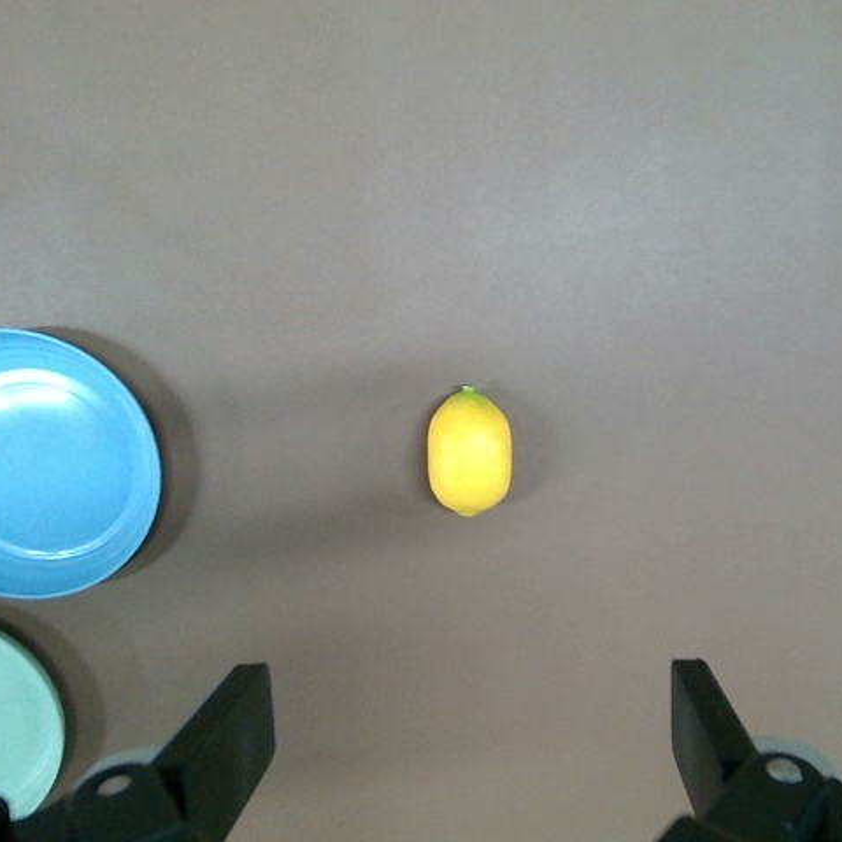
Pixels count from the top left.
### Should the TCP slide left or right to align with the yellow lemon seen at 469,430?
left

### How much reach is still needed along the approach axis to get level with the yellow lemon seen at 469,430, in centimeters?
30.3 centimeters

